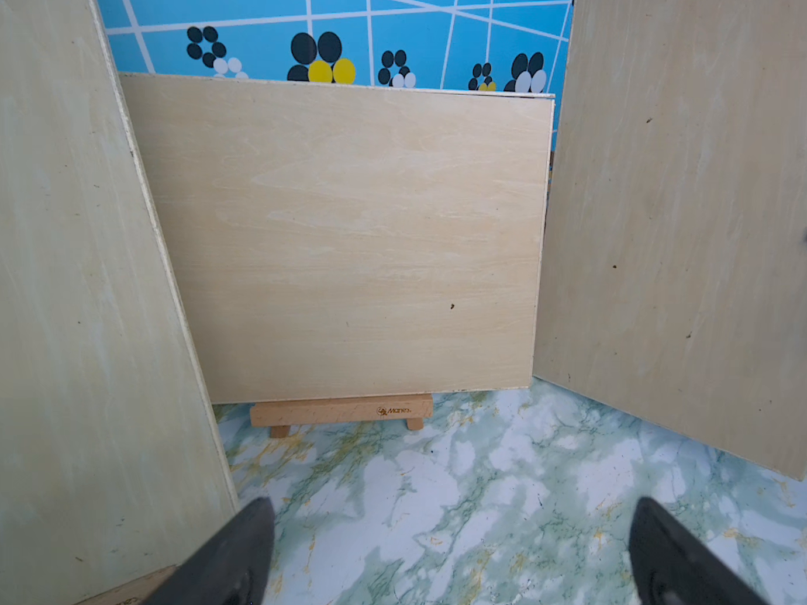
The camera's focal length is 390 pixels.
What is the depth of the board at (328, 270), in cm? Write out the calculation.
Real size ≈ 30.6 cm
Edge pixels: (322, 397), (337, 85)
Size in the image = √((337 − 322)² + (397 − 85)²) = 312 px
Depth = focal length × real size ÷ size in the image = 390 × 30.6 ÷ 312 = 38.2 cm
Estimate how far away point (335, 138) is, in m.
0.379
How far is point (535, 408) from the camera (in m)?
0.511
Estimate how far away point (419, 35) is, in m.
0.569
